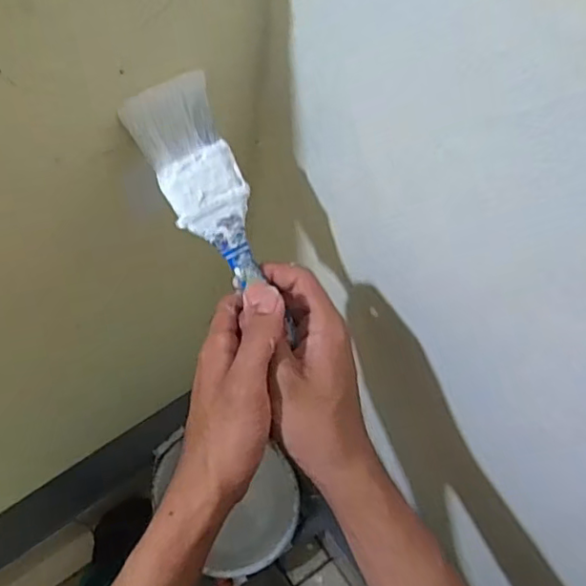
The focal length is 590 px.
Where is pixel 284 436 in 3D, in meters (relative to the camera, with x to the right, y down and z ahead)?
(-0.008, 0.086, 0.357)

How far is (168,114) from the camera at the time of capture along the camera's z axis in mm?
364

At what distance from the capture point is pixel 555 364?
33.2cm

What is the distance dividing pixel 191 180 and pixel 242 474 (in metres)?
0.183

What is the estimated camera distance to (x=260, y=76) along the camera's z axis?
1.366ft

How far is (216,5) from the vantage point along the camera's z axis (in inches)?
13.79

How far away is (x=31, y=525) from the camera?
116.1cm

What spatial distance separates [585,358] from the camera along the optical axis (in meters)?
0.311

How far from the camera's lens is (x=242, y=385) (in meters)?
0.338

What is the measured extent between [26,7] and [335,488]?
30.7 cm

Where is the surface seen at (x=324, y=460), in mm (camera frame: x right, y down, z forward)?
(15, 99, 358)

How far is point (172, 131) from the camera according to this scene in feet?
1.207

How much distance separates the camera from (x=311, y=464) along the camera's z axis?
0.359 meters

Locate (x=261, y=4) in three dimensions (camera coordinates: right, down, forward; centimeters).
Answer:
(-2.2, -17.5, 36.3)
